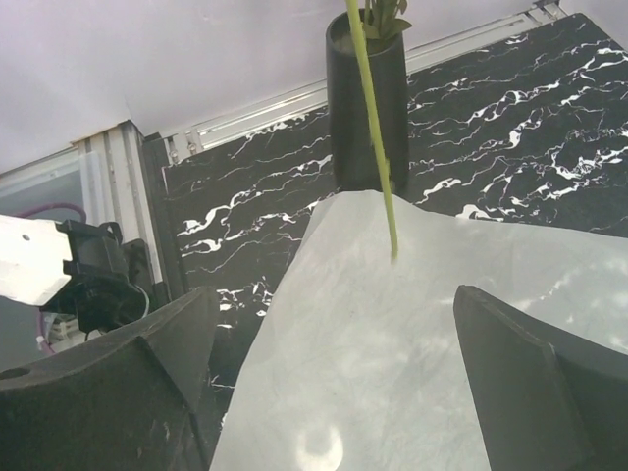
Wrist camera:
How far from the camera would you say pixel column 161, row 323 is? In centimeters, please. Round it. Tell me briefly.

Around 11 centimeters.

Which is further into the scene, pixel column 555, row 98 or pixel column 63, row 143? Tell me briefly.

Pixel column 63, row 143, I'd say.

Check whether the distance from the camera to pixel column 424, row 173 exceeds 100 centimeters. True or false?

False

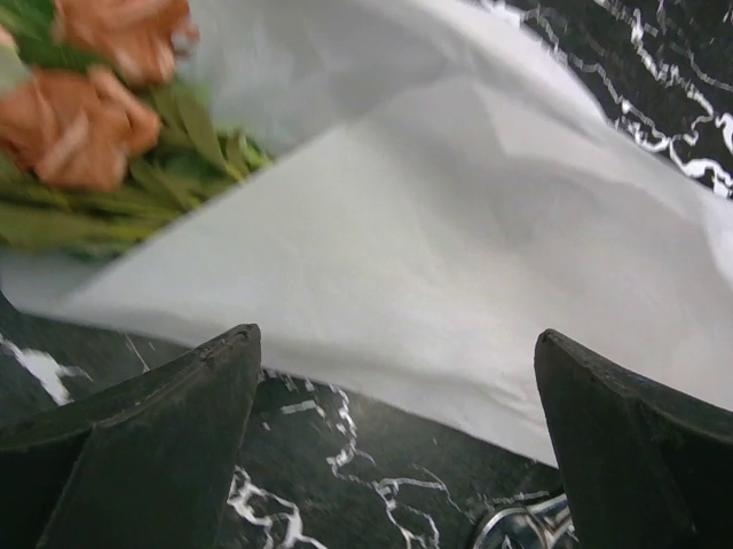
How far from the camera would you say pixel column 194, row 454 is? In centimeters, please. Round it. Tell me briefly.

Around 11 centimeters.

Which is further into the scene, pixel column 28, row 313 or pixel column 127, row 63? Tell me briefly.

Pixel column 28, row 313, I'd say.

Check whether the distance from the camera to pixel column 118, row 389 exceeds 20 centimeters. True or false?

False

